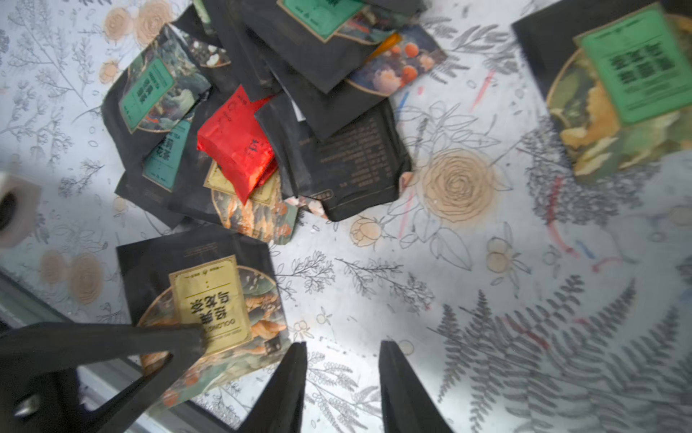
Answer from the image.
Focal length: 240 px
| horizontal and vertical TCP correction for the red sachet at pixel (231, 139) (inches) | 2.7 left; 2.4 up |
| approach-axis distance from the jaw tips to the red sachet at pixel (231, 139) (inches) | 3.4 |
